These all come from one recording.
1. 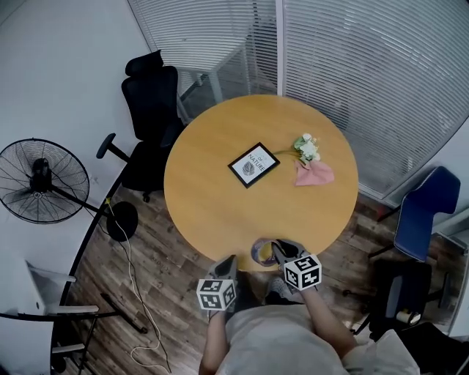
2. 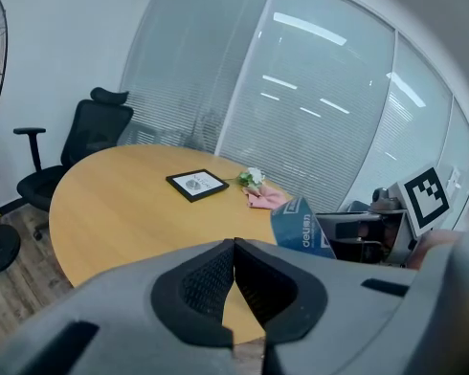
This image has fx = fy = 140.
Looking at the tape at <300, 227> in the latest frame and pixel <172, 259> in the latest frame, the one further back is the tape at <300, 227> in the latest frame.
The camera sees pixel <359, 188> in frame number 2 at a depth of 96.0 cm.
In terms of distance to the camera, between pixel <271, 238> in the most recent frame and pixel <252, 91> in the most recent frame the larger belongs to pixel <252, 91> in the most recent frame.
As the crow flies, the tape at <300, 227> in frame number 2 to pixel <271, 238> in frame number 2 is 32.0 cm.
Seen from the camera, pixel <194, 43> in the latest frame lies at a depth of 74.0 cm.
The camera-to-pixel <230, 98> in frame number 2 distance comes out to 88.3 cm.
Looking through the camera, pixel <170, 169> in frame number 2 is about 57.8 cm away.
